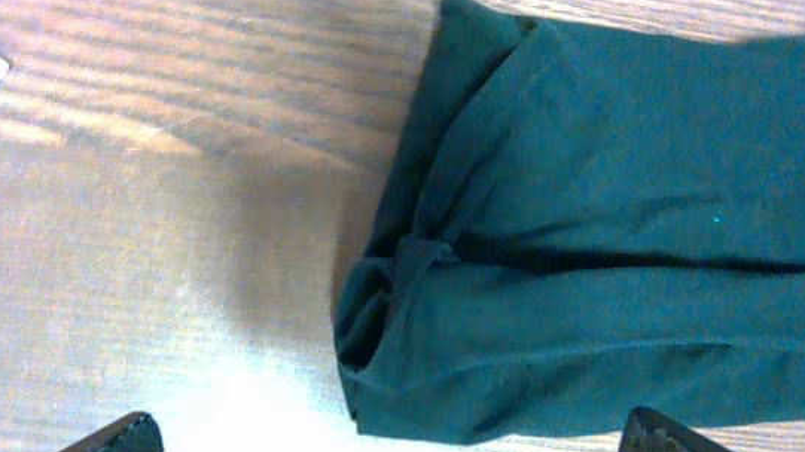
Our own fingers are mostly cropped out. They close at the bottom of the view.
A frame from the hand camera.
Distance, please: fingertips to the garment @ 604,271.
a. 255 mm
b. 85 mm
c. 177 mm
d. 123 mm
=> c
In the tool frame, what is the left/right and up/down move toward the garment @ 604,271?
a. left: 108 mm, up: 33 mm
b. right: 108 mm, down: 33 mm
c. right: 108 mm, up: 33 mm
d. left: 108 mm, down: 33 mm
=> b
